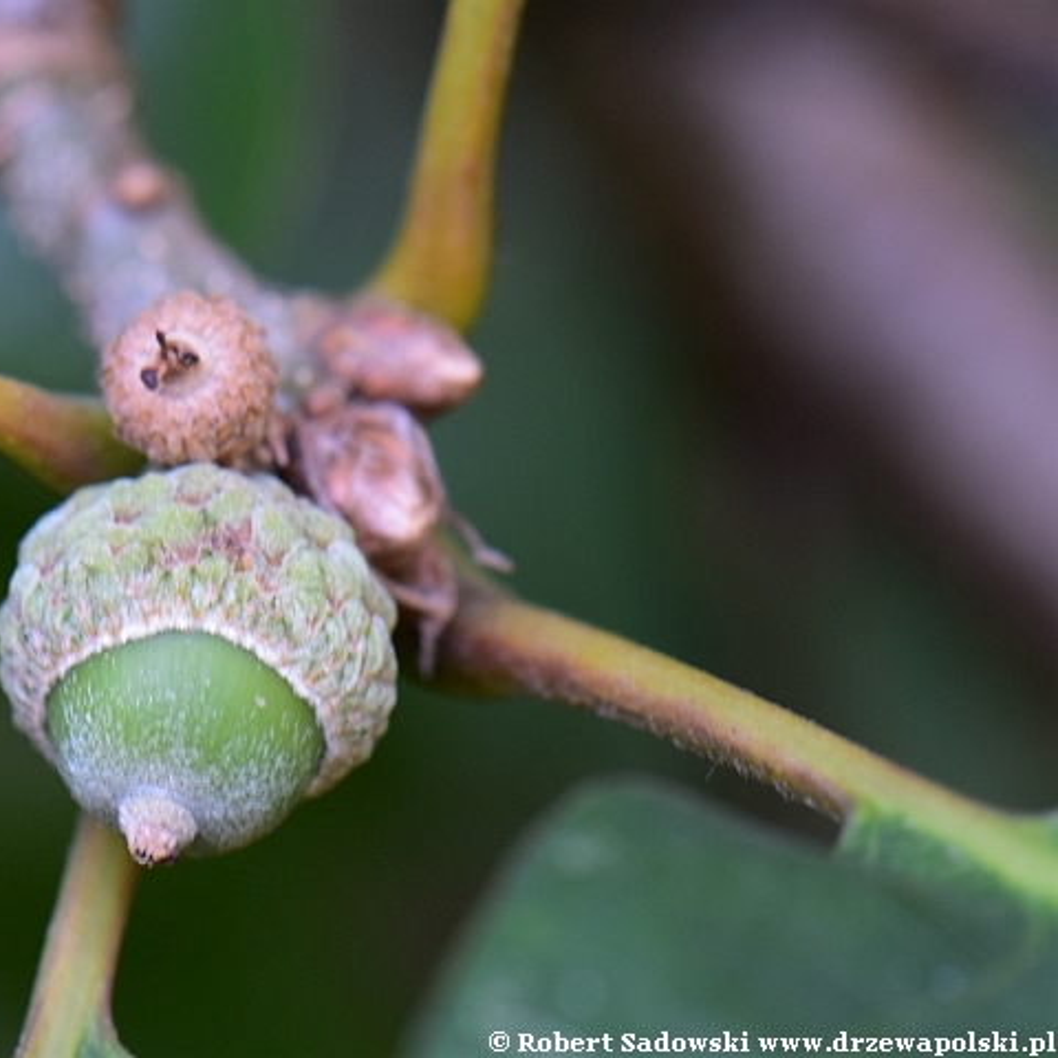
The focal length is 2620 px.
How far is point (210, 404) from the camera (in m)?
0.096
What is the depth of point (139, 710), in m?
0.090
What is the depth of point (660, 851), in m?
0.095
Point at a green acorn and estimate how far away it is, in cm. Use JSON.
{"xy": [195, 653], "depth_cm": 9.1}
